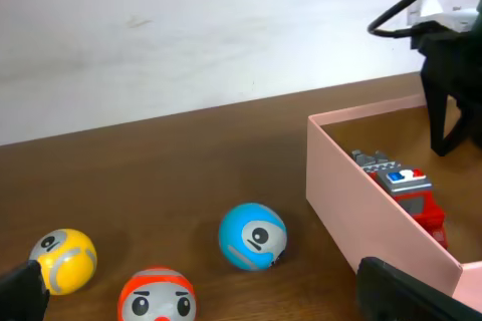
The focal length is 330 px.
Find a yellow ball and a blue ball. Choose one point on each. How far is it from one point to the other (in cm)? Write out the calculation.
Yellow ball: at (63, 251), depth ≈ 27.8 cm
Blue ball: at (253, 234), depth ≈ 26.4 cm
Offset in the image plane ≈ 16.1 cm
Depth offset = 27.8 − 26.4 = 1.4 cm
Straight-line distance = √(offset in the image plane² + depth offset²) = √(16.1² + 1.4²) = 16.2 cm
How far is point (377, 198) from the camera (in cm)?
21.5
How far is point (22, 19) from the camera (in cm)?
51.4
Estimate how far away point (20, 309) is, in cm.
8.2
